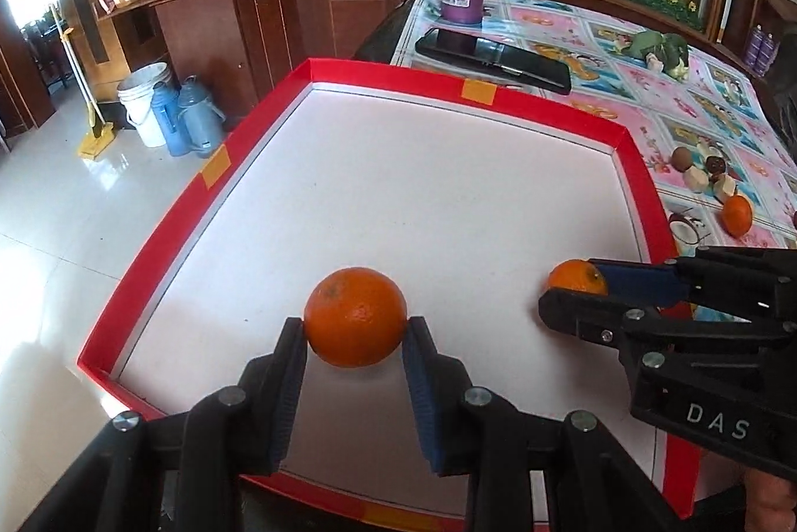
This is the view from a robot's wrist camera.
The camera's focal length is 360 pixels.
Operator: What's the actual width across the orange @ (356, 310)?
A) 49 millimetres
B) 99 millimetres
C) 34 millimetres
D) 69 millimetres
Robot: C
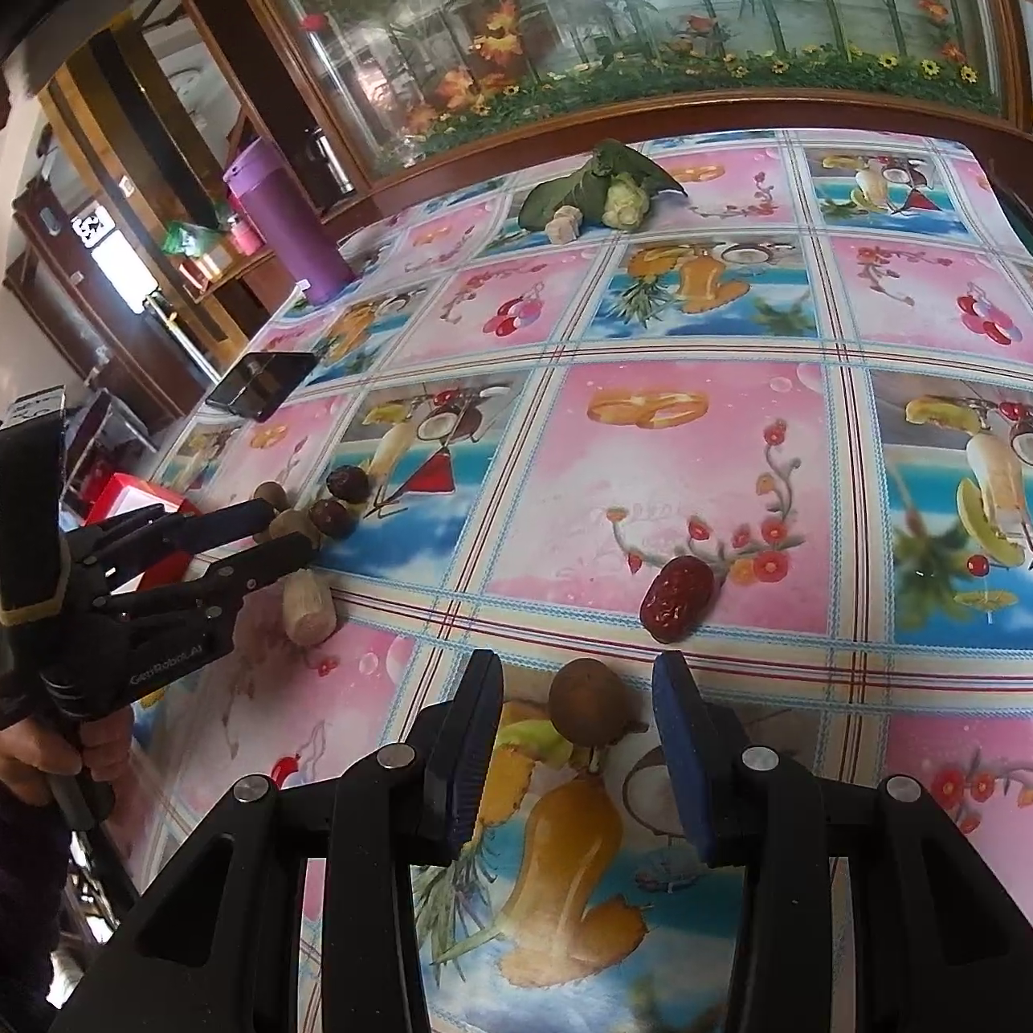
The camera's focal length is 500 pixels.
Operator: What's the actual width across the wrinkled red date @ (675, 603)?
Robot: 18 millimetres
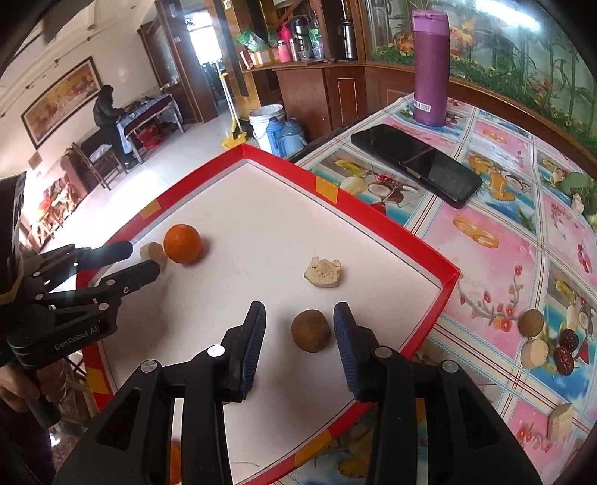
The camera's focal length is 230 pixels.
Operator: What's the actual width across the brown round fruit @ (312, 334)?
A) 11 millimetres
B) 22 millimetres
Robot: B
